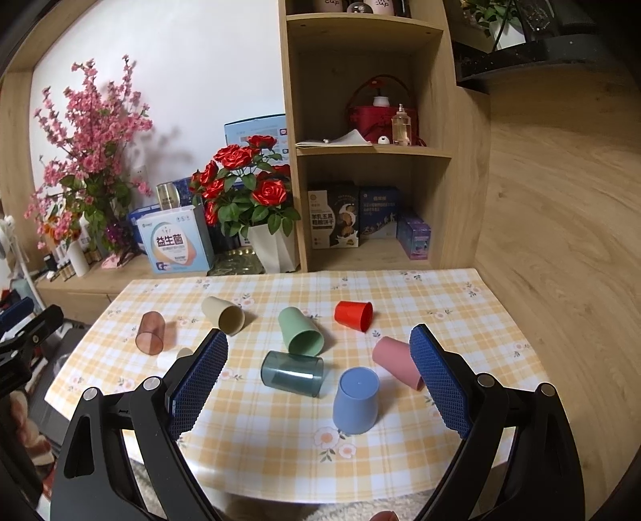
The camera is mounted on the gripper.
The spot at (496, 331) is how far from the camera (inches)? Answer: 17.7 inches
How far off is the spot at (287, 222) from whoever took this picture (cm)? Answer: 60.4 centimetres
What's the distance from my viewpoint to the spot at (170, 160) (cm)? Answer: 90.3 centimetres
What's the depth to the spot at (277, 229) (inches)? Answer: 23.8 inches
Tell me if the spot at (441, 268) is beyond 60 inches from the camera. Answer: No
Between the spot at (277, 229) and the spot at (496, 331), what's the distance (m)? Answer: 0.588 metres
